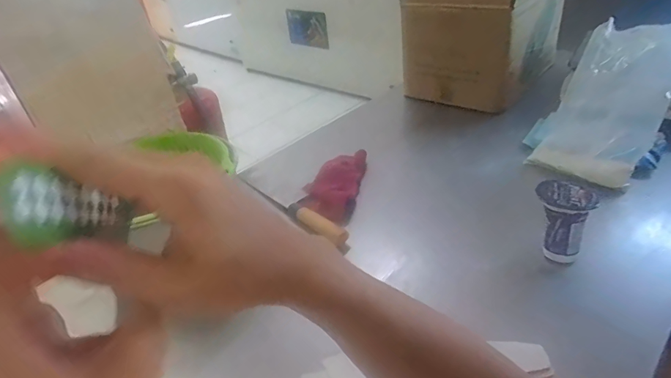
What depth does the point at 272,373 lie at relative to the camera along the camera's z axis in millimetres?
442

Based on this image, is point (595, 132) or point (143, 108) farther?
point (595, 132)

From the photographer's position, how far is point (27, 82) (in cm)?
56.6

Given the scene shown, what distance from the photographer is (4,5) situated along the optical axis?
530 mm

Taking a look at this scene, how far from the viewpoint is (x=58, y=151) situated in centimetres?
61.1

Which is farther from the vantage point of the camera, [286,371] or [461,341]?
[286,371]

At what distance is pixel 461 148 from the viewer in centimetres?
82.7

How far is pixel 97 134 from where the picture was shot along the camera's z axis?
648 millimetres

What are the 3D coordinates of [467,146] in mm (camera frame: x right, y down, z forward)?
(262, -85, 828)

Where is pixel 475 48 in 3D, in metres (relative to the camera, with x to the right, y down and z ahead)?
(0.314, -0.316, 0.942)

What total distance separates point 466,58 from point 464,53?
0.042 feet

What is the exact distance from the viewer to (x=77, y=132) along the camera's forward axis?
62.8cm

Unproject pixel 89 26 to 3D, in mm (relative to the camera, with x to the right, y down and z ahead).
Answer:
(-354, -234, 603)

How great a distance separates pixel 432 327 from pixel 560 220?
34.5cm

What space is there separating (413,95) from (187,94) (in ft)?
1.94

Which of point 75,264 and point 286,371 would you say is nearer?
point 75,264

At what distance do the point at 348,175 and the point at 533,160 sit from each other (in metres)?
0.36

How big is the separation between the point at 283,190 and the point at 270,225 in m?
0.54

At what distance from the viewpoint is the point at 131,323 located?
0.20 meters

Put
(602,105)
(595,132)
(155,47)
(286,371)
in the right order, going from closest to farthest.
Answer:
1. (286,371)
2. (155,47)
3. (602,105)
4. (595,132)

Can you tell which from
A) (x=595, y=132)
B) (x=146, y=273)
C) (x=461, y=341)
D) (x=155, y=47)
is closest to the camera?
(x=146, y=273)

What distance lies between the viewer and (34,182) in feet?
0.55

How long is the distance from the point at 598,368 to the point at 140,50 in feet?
3.63
